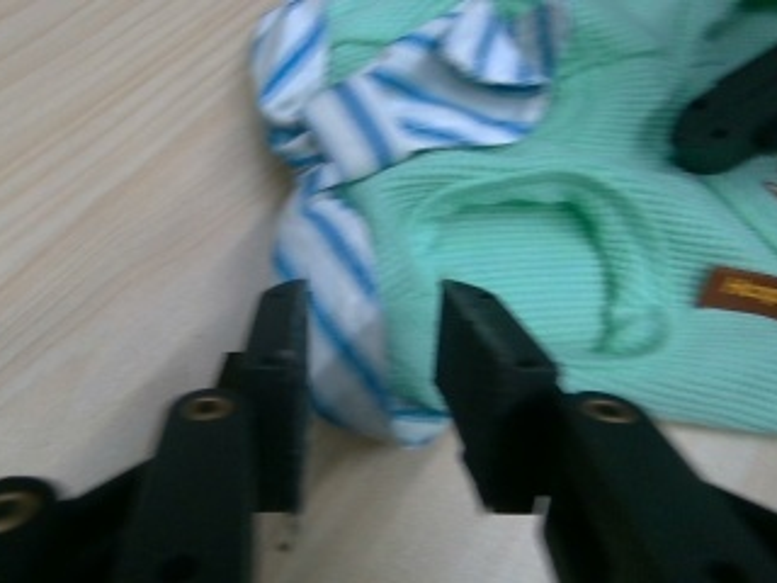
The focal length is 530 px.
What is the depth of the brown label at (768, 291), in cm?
14.9
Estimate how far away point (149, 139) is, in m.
0.16
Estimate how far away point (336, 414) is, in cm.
12.7
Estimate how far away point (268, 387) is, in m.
0.07
